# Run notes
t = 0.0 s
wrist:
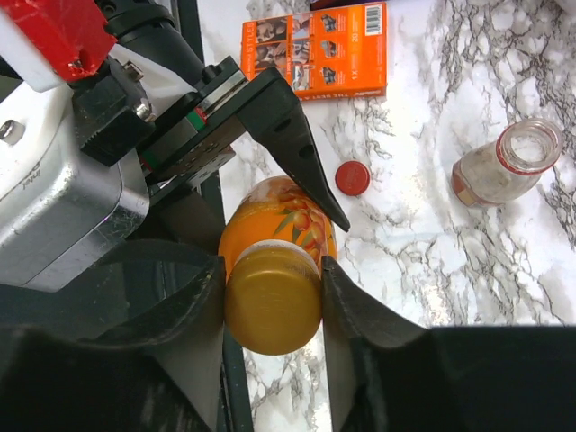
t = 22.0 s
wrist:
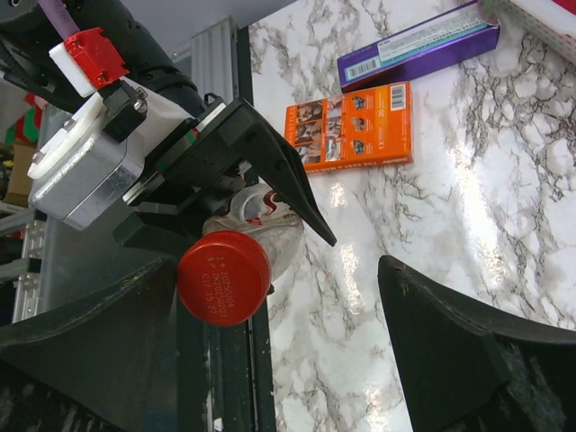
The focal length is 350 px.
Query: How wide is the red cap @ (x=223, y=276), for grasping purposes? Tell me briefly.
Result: The breadth of the red cap @ (x=223, y=276) is about 4.2 cm.
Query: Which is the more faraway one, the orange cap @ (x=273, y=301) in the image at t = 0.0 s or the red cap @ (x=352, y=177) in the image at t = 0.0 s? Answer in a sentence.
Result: Seen from the camera, of the orange cap @ (x=273, y=301) in the image at t = 0.0 s and the red cap @ (x=352, y=177) in the image at t = 0.0 s the further one is the red cap.
